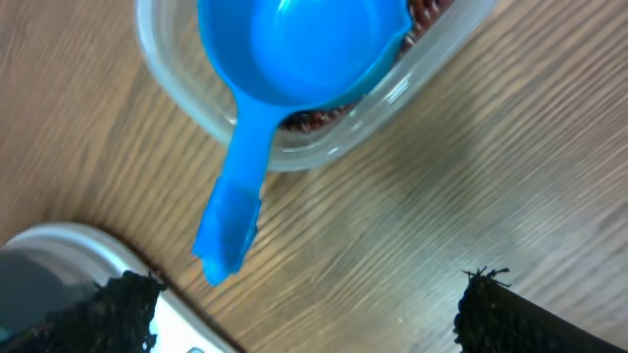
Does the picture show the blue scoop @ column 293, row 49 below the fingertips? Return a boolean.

False.

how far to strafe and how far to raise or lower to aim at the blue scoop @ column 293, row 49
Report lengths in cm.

The offset is 1.0 centimetres left and 6.2 centimetres up.

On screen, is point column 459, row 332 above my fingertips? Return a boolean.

False.

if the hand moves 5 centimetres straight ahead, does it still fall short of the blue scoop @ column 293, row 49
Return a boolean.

true

